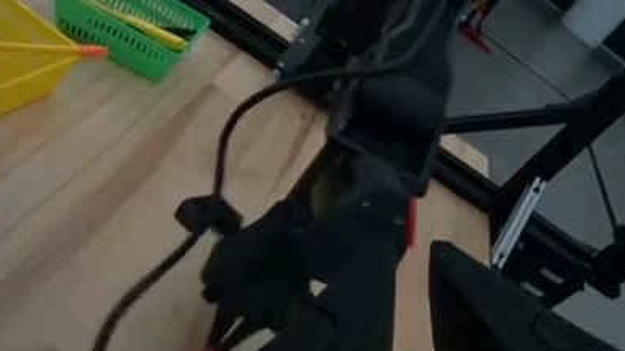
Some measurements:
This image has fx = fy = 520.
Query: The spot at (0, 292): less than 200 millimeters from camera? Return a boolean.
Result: false
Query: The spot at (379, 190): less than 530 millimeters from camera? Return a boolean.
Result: true
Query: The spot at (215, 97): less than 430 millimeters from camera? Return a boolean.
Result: false
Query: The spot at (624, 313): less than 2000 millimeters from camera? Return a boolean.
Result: false
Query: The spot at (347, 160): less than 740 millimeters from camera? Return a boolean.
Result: true
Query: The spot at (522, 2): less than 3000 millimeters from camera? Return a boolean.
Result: false
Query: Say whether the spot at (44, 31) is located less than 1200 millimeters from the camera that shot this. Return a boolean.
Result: true
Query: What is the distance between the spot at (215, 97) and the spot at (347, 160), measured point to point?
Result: In the real scene, the spot at (215, 97) and the spot at (347, 160) are separated by 381 millimeters, point to point.
